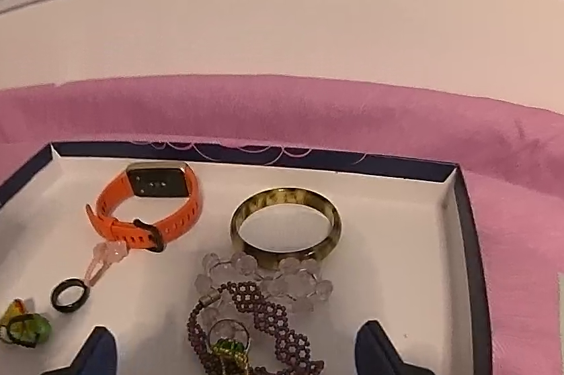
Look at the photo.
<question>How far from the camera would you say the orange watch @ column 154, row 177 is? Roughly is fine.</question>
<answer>It's roughly 26 centimetres from the lens.</answer>
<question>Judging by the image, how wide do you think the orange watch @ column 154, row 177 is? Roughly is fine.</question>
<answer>I'd estimate 7 centimetres.</answer>
